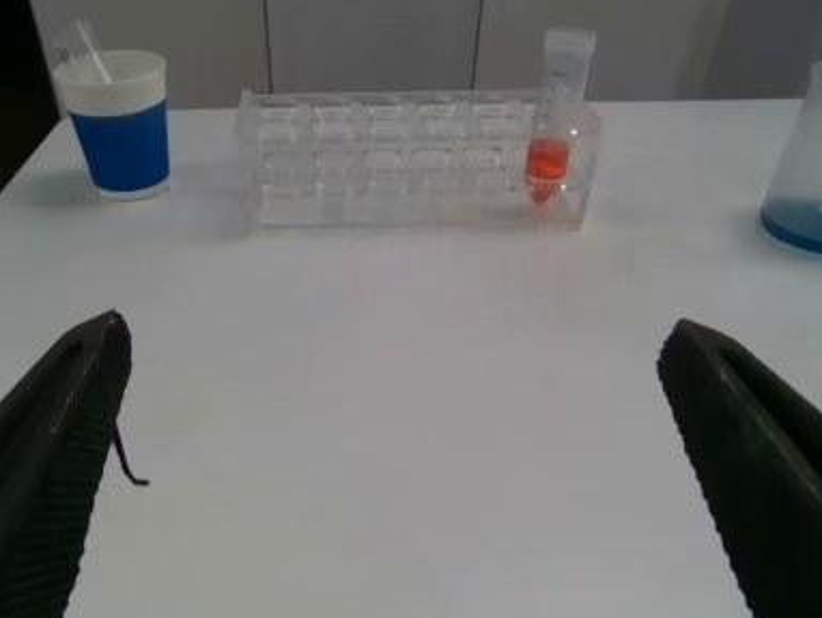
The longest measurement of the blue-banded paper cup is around 110mm.
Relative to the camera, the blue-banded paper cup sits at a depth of 479mm.
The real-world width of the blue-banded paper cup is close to 64mm.
